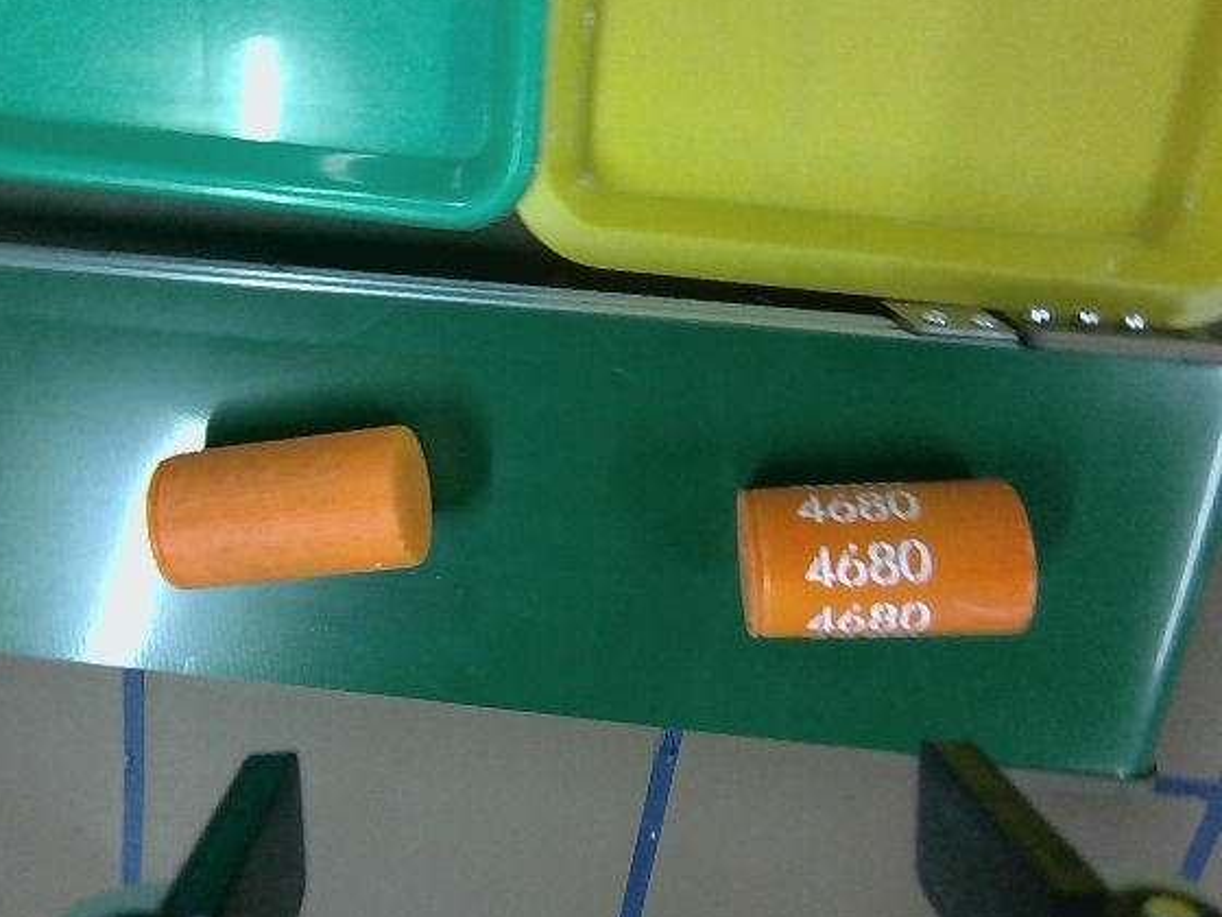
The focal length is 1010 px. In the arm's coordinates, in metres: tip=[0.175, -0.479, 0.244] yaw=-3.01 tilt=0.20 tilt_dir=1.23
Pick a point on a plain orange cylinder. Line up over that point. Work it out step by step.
Plain orange cylinder: pixel (337, 503)
Where the gripper would land: (614, 435)
Gap right in the image ≈ -0.085 m
Gap up in the image ≈ -0.012 m
Image right, in the arm's axes = (cos(yaw), sin(yaw)) = (cos(-3.01), sin(-3.01)) = (-0.991, -0.131)
Image up, in the arm's axes = (-sin(yaw), cos(yaw)) = (0.131, -0.991)
Move = gap right × image right + gap up × image up = -0.085 × (-0.991, -0.131) + (-0.012) × (0.131, -0.991) = (0.083, 0.023) m
Goal = tip + move = (0.175, -0.479) + (0.083, 0.023) = (0.258, -0.456) m
Length of the move = √(0.083² + 0.023²) = 0.086 m
Lined up to begin with (within 0.02 m)? 0.086 ≥ 0.02, so no
